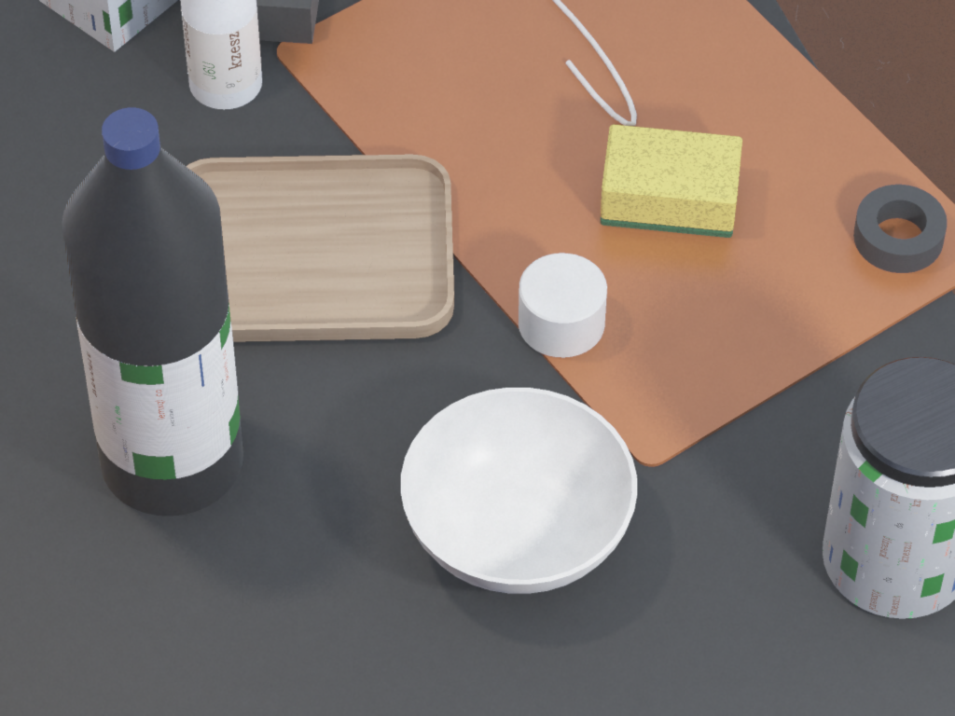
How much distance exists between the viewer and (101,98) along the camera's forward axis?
213.6 cm

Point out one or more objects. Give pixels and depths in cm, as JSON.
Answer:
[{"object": "cylinder", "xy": [562, 305], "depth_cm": 198.4}, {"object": "bowl", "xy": [519, 489], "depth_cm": 194.8}]

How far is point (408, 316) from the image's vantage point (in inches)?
79.64

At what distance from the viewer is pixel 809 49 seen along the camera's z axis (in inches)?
130.35

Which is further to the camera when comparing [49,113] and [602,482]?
[49,113]

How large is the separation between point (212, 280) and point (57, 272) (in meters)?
0.288

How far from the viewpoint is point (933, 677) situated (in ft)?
6.159

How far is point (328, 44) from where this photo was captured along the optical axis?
2.161m

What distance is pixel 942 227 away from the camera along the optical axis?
2.047 m

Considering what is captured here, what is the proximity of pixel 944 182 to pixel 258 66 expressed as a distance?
1246mm

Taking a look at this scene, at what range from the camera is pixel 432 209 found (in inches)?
81.65

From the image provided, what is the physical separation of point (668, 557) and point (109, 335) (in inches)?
14.55

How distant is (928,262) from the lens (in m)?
2.049

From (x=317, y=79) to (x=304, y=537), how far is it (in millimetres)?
362

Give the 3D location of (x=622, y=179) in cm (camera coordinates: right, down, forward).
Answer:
(9.2, -11.4, 204.4)

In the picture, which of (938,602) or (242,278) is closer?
(938,602)

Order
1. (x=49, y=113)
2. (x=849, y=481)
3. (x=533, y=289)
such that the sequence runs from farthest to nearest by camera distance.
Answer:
(x=49, y=113)
(x=533, y=289)
(x=849, y=481)

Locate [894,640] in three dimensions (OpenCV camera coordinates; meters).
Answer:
(0.246, 0.167, 1.892)
